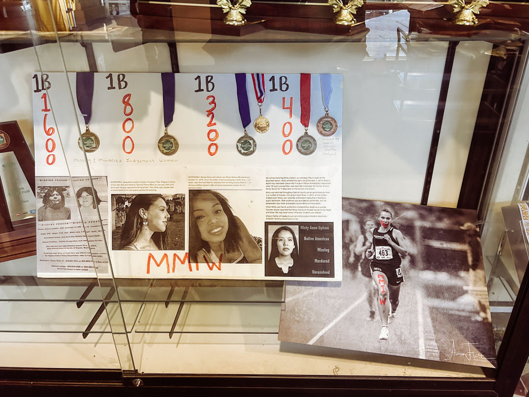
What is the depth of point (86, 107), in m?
0.880
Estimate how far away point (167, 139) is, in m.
0.890
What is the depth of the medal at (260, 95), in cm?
88.4
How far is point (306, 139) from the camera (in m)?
0.886
